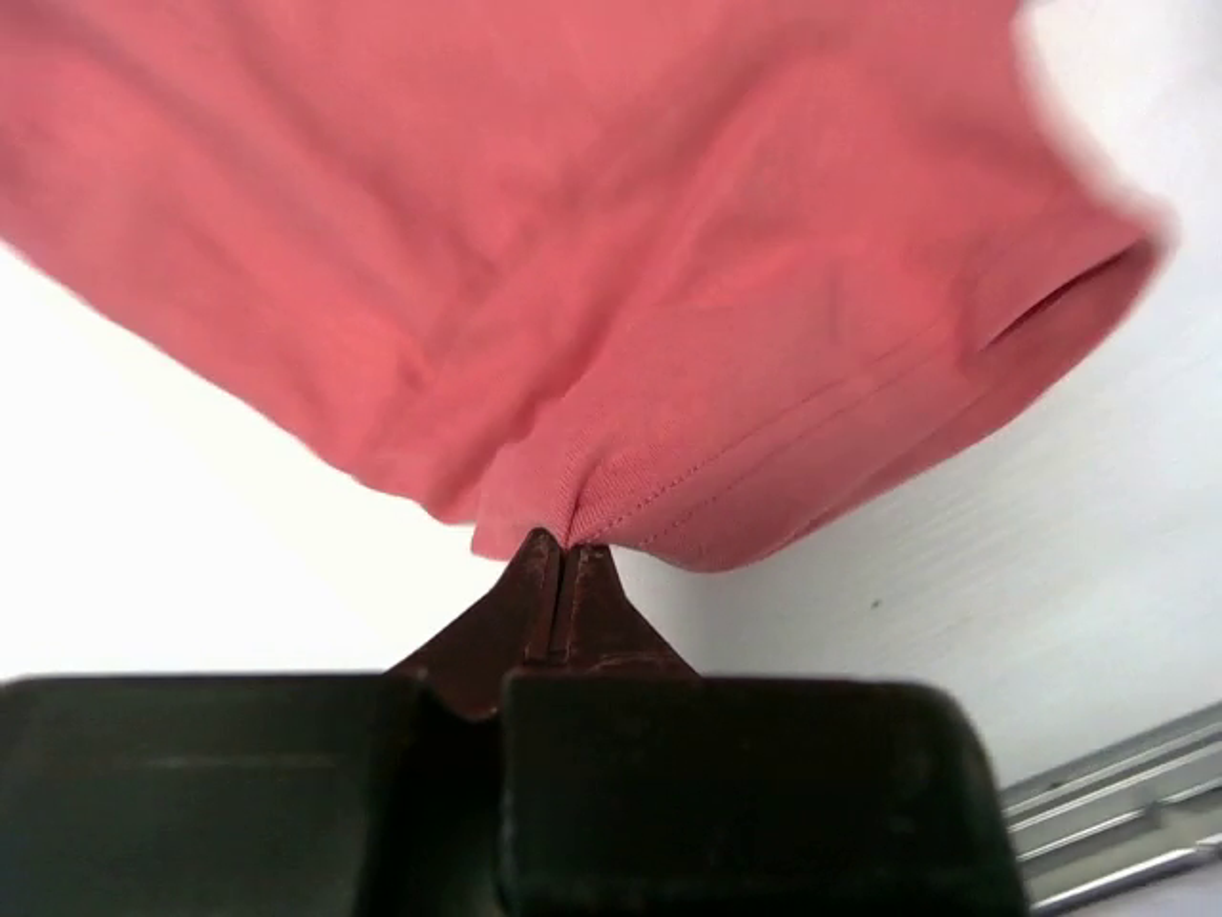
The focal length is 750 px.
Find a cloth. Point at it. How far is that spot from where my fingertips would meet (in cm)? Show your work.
Where the fingertips would meet: pixel (569, 550), depth ≈ 14.9 cm
Cloth: pixel (663, 277), depth ≈ 20.6 cm
Forward = object depth - fingertip depth = 20.6 - 14.9 = 5.7 cm
Right of the fingertips ≈ 2.4 cm
Down from the fingertips ≈ -6.8 cm
Straight-line distance = √(forward² + right² + down²) = √(5.7² + 2.4² + (-6.8)²) = 9.2 cm
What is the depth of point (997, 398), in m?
0.198
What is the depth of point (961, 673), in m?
0.216
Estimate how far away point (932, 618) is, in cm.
21.5
